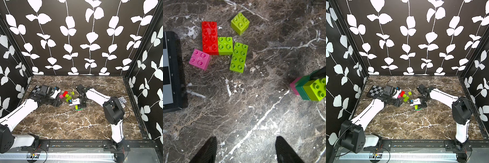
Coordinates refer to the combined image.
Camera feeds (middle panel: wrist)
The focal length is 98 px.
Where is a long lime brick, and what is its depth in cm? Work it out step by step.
Position in the image: (238, 57)
Opposite edges: (236, 71), (242, 43)
Span in pixels = √((242 − 236)² + (71 − 43)²) = 29 px
Real span ≈ 6.4 cm
Depth = focal length × real span / span in pixels = 98 × 6.4 / 29 = 21.6 cm
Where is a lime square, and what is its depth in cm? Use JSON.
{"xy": [225, 45], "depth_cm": 21.4}
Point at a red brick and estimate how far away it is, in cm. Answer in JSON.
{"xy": [210, 38], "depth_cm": 20.9}
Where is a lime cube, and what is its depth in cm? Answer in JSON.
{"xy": [239, 22], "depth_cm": 22.1}
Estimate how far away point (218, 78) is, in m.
0.224
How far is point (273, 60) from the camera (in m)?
0.251
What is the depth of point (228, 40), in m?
0.213
